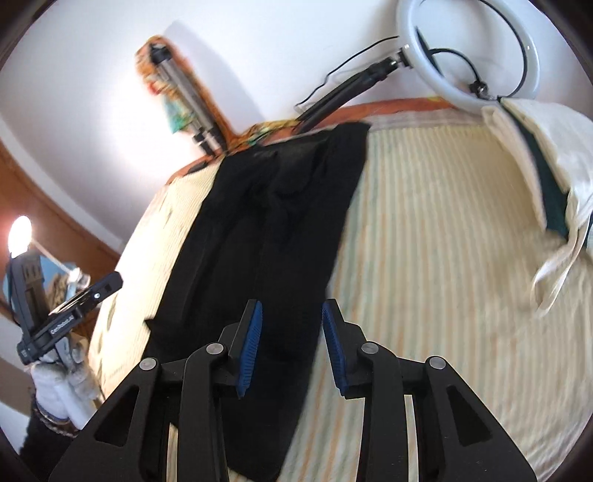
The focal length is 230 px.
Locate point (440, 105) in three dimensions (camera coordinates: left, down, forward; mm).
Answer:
(-240, -230, 260)

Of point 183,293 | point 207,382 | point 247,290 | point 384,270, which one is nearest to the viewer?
point 207,382

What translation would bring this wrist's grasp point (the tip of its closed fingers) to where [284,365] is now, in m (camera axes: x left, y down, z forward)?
(0.007, 0.052, 0.025)

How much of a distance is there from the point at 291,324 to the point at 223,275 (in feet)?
0.347

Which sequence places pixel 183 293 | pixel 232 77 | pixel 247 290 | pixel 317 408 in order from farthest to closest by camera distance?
pixel 232 77, pixel 183 293, pixel 247 290, pixel 317 408

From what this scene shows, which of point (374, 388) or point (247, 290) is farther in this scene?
point (247, 290)

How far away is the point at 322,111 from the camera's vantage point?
12.98 inches

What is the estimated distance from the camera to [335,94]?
30.8cm

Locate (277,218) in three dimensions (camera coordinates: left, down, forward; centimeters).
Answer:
(1.7, -3.1, 24.7)

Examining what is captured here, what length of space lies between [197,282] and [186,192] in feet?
0.888

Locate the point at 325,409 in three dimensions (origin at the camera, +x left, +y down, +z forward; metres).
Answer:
(-0.023, 0.115, 0.130)

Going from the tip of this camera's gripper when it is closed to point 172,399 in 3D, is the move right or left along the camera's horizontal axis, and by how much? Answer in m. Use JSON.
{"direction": "left", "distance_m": 0.042}

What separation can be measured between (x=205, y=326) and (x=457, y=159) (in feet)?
1.069

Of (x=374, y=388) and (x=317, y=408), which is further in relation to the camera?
(x=317, y=408)

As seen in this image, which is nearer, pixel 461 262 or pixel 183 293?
pixel 461 262

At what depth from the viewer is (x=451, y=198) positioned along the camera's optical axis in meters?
0.173

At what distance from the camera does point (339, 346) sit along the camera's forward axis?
0.081m

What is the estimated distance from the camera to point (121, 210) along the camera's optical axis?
3.165 feet

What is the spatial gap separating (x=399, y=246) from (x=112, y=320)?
487 millimetres

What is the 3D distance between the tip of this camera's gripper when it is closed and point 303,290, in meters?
0.052

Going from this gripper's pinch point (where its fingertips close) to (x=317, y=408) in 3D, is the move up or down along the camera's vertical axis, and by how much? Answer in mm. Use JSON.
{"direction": "down", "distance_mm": 79}

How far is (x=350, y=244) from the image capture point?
0.652 feet

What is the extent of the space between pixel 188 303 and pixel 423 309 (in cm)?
23.7

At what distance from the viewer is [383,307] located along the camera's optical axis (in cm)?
15.5

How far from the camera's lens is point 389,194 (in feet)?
0.685

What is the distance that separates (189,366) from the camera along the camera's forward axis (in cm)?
6.2

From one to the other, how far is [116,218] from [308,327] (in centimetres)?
143.0
